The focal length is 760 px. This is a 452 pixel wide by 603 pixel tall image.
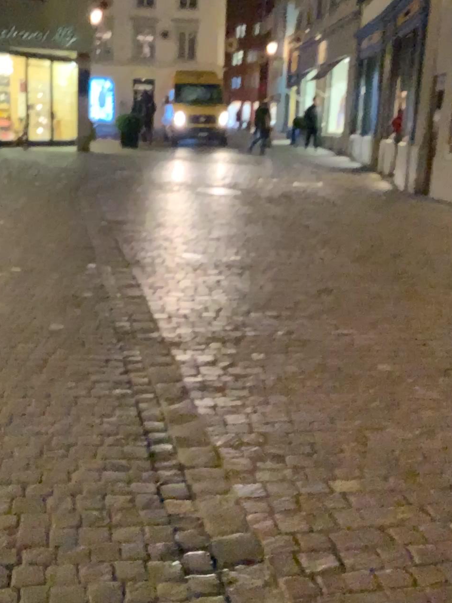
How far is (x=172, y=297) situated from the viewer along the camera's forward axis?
4977mm

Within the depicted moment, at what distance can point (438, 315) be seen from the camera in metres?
4.97

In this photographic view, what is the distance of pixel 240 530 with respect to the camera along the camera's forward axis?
244 centimetres

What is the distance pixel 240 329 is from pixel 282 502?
6.26 feet

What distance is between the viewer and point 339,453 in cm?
301

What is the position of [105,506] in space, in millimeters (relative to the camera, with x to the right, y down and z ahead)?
(-397, 674, 2505)

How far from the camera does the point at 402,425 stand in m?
3.30

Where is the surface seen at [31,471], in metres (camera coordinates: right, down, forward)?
(-0.69, 0.60, 2.68)

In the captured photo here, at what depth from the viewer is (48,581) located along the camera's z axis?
209 cm

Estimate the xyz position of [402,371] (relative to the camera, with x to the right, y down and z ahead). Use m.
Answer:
(0.90, 0.36, 3.94)

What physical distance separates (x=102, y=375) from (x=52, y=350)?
1.33ft

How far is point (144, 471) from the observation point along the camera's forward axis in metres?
2.78

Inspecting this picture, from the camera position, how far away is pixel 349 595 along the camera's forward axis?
7.08 feet

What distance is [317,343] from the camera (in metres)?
4.30
